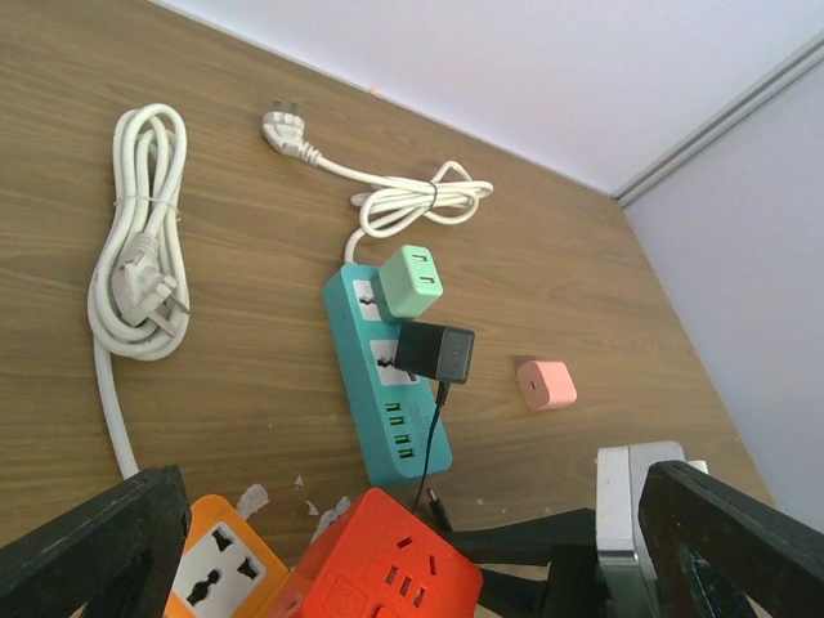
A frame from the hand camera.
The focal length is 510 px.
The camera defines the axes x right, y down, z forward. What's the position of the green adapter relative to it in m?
(-0.002, -0.021, 0.340)
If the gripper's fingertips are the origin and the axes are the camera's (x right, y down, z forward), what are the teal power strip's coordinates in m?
(-0.014, 0.022, 0.238)
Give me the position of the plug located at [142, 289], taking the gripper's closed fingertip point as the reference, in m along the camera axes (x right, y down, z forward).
(-0.144, -0.048, 0.173)
